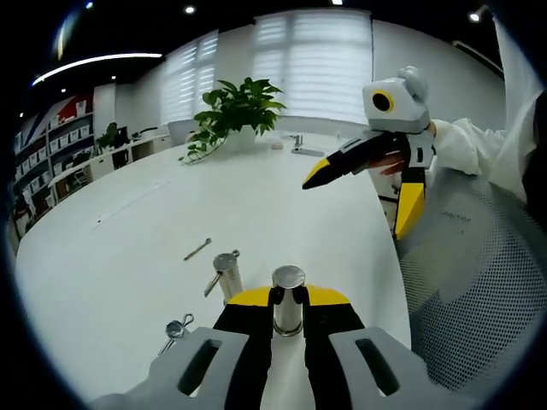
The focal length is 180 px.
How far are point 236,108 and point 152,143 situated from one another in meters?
2.60

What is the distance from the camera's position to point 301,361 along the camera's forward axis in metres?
0.11

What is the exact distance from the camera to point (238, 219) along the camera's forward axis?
0.998 feet

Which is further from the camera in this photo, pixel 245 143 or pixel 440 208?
pixel 245 143

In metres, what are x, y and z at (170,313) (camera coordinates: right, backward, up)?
(-0.120, -0.138, -0.110)

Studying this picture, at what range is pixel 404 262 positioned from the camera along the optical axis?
0.23 meters

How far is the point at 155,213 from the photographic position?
0.30 meters

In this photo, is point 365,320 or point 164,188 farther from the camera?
point 164,188

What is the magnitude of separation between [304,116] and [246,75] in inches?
43.65

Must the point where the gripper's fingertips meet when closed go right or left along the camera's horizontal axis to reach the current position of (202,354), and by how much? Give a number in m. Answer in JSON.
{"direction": "left", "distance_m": 0.033}

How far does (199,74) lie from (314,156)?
307.3 cm

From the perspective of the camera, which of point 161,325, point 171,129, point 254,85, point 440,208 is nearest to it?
point 161,325

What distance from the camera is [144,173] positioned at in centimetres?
53.5

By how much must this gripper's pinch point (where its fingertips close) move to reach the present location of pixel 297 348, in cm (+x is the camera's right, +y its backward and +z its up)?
(0.8, -0.8, -6.5)

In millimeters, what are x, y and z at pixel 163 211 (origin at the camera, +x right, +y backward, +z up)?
(-250, -312, -6)

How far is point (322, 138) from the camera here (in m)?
1.37

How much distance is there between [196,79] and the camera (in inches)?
91.63

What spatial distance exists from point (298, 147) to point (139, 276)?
0.92 meters

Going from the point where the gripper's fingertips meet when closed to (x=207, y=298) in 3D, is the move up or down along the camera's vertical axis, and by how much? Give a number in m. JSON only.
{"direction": "down", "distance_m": 0.038}

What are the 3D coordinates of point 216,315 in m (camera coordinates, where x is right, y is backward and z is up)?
(-0.068, -0.148, -0.106)

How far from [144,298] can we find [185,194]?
0.29 m

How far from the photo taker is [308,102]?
2024mm

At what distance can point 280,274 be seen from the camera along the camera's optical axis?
0.346 feet

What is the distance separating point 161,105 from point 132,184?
12.609 ft

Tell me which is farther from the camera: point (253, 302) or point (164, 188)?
point (164, 188)

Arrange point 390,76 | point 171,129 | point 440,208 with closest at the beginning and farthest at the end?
point 440,208 → point 171,129 → point 390,76

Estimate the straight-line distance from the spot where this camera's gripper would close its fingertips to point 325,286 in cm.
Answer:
9.0
